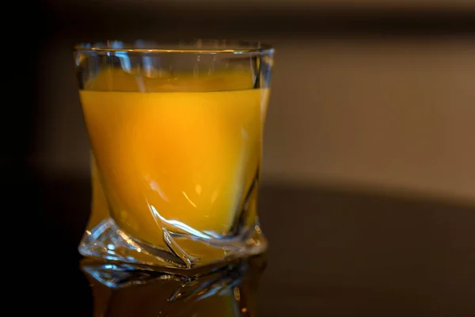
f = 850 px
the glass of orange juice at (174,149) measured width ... 95 mm
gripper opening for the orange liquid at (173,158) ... 72 mm
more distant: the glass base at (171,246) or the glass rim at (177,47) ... the glass rim
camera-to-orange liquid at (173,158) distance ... 354 mm
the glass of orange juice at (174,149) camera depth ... 353 mm
